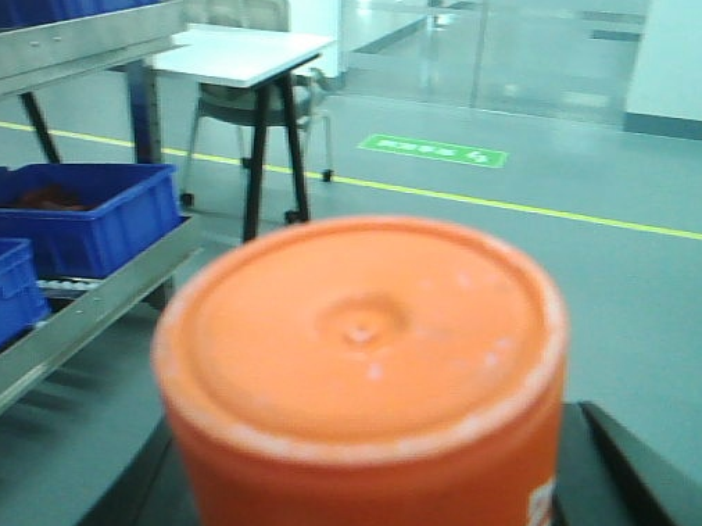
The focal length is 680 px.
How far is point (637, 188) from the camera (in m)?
3.453
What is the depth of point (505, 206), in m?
3.126
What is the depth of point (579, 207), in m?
3.166
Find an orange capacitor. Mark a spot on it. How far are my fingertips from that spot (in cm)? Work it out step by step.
Where the fingertips would meet: at (372, 433), depth ≈ 12.0 cm
Orange capacitor: at (361, 369), depth ≈ 7.3 cm
Forward = object depth - fingertip depth = 7.3 - 12.0 = -4.7 cm
Right of the fingertips ≈ -0.1 cm
Down from the fingertips ≈ -1.9 cm
Distance = sqrt(forward^2 + right^2 + down^2) = sqrt((-4.7)^2 + (-0.1)^2 + (-1.9)^2) = 5.1 cm
